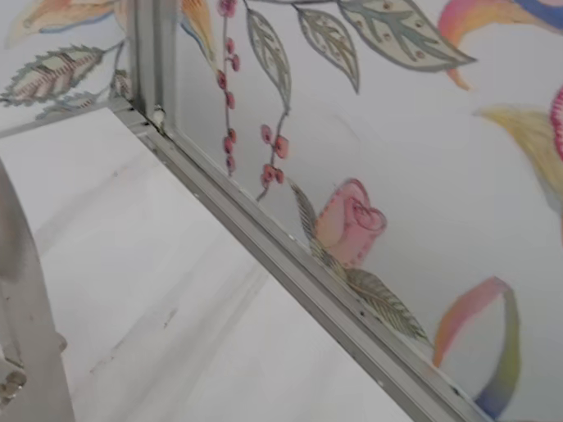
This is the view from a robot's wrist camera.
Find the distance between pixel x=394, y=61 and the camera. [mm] 327
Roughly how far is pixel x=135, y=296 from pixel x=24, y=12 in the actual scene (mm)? 271
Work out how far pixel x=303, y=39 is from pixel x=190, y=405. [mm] 232
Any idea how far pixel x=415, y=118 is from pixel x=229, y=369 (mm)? 167
